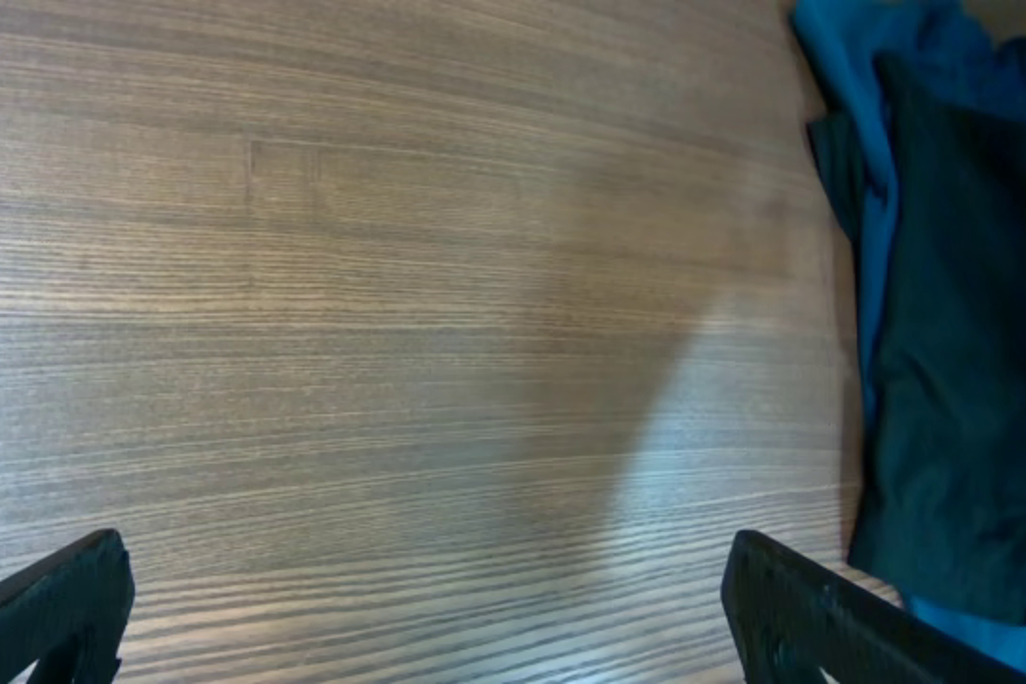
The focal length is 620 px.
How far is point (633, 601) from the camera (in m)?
0.380
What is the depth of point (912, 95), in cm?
56.5
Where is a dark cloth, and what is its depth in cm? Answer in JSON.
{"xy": [949, 515], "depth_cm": 50.6}
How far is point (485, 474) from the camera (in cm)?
35.3
